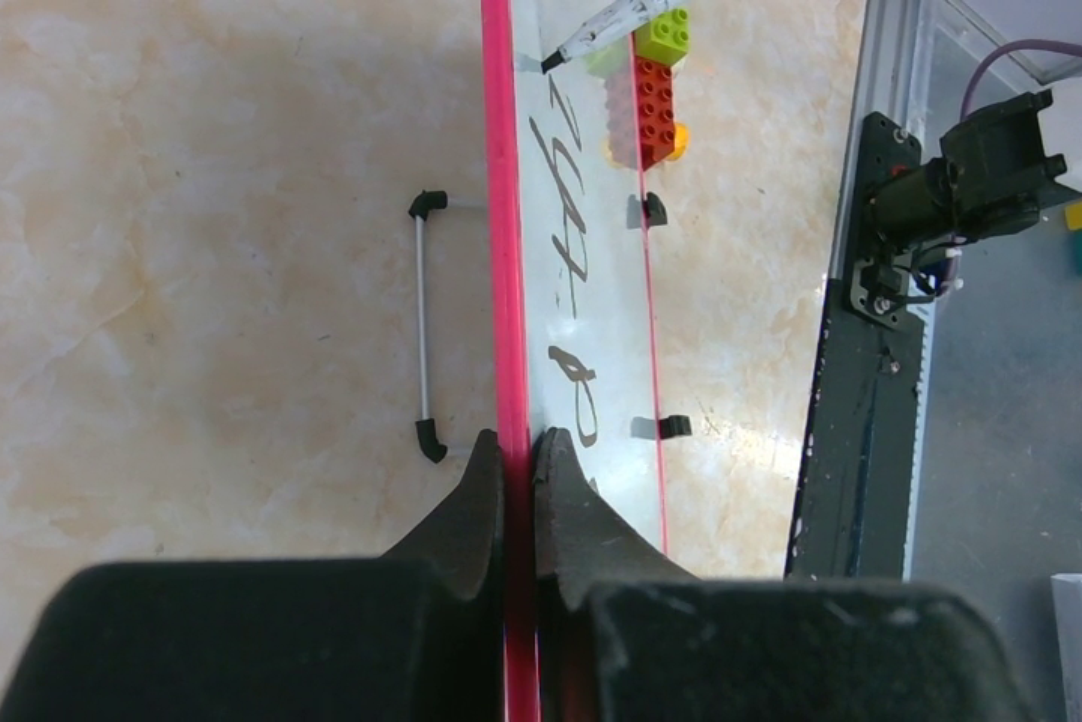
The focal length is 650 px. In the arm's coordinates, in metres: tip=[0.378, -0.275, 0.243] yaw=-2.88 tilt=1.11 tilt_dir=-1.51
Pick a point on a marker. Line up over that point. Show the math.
Marker: at (585, 44)
Going straight down, the gripper lands at: (366, 473)
Error right in the image ≈ 0.022 m
Error up in the image ≈ 0.118 m
Image right, in the arm's axes = (cos(yaw), sin(yaw)) = (cos(-2.88), sin(-2.88)) = (-0.966, -0.259)
Image up, in the arm's axes = (-sin(yaw), cos(yaw)) = (0.259, -0.966)
Move = error right * image right + error up * image up = 0.022 * (-0.966, -0.259) + 0.118 * (0.259, -0.966) = (0.009, -0.120) m
Goal = tip + move = (0.378, -0.275) + (0.009, -0.120) = (0.387, -0.395) m
Length of the move = sqrt(0.009^2 + (-0.120)^2) = 0.120 m
Lined up to begin with (within 0.02 m)? 0.120 >= 0.02, so no
